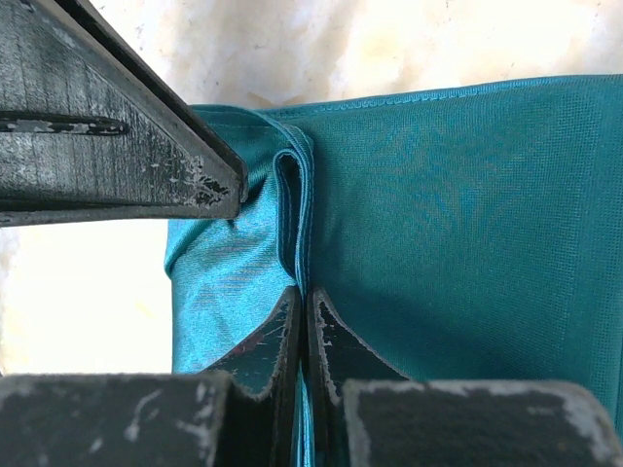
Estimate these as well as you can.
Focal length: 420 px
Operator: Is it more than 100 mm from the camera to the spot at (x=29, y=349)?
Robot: Yes
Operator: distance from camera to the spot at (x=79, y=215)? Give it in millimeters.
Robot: 111 mm
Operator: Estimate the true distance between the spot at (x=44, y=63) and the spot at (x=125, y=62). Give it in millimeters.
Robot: 23 mm
